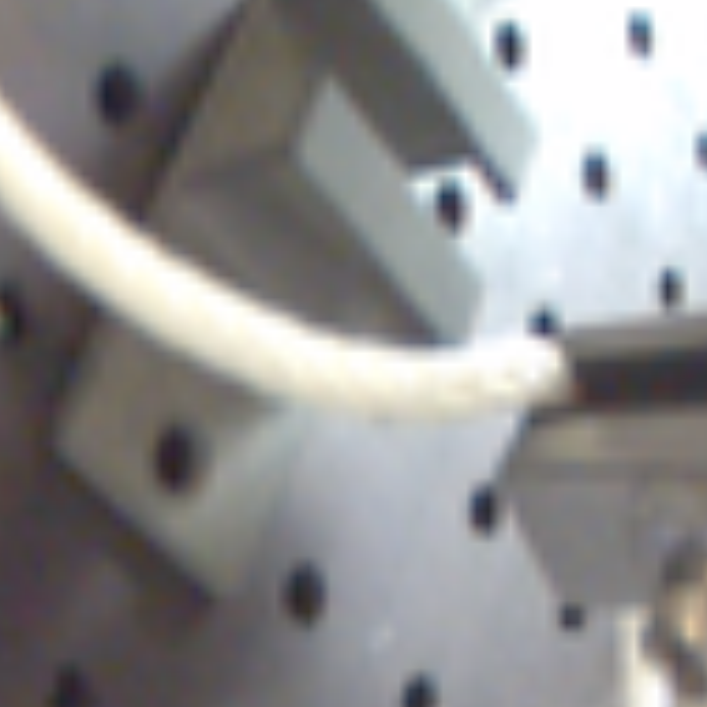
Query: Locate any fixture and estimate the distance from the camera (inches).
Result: (297, 185), 4.9 inches
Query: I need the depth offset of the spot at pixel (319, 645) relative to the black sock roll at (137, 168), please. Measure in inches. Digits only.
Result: no black sock roll visible
